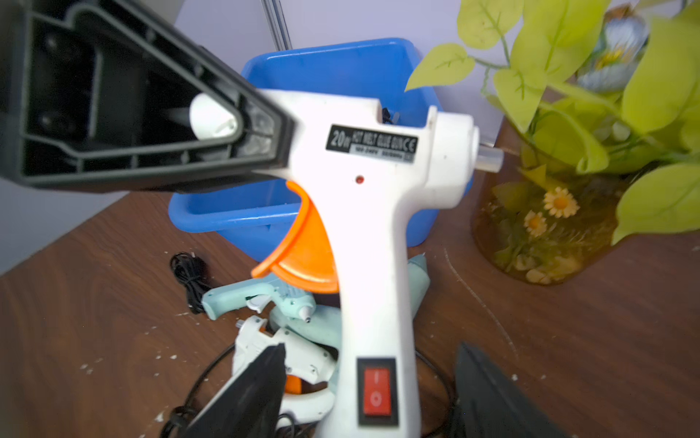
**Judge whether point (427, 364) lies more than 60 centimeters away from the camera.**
Nope

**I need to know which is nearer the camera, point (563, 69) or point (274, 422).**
point (274, 422)

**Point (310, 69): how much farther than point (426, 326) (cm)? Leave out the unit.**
20

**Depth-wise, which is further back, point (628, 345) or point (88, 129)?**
point (628, 345)

